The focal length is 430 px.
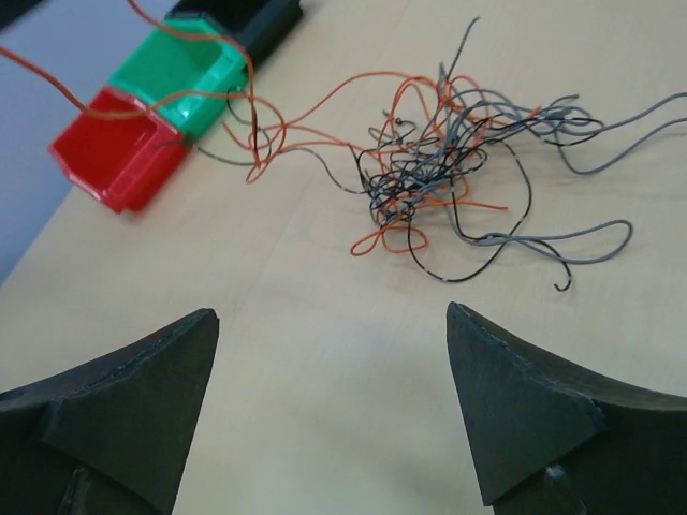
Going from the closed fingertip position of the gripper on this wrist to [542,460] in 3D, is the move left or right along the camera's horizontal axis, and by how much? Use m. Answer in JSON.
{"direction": "right", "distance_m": 0.041}

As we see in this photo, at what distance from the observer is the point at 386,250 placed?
0.301 m

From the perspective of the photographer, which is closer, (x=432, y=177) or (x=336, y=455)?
(x=336, y=455)

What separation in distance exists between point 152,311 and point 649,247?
39.9 centimetres

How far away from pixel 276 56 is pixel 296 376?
17.03 inches

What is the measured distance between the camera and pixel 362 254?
1.018 feet

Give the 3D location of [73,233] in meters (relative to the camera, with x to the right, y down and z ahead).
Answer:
(-0.395, -0.040, 0.610)

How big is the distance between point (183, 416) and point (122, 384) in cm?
3.5

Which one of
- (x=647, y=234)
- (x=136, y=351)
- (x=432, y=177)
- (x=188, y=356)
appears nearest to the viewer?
(x=136, y=351)

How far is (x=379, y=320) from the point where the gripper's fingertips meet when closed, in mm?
131

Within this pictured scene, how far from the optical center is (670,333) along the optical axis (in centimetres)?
19.4

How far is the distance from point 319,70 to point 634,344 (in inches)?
16.16

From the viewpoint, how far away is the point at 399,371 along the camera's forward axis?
0.252 metres

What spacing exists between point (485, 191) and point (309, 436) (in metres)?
0.194

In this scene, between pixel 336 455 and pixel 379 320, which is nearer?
pixel 336 455

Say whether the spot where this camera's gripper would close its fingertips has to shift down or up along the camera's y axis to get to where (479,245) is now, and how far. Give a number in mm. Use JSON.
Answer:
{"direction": "up", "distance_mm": 29}

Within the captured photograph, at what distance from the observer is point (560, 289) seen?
0.748 feet

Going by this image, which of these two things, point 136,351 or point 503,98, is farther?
point 503,98

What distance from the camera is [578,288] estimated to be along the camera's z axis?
0.734 ft

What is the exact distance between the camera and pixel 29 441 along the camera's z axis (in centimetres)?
6.1

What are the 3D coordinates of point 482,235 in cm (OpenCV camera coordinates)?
(8.7, -1.6, 26.8)

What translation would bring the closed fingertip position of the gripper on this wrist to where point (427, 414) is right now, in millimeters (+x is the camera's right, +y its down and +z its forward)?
(50, 65, 82)

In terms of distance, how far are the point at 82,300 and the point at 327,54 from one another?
0.407 metres

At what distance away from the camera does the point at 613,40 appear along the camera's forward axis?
0.952 feet

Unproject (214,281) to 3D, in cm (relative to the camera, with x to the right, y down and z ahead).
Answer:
(-11.9, 1.9, 38.5)

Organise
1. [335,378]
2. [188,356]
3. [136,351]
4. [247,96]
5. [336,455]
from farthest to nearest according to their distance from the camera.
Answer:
[247,96] > [335,378] > [336,455] > [188,356] > [136,351]

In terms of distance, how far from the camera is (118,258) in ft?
1.644
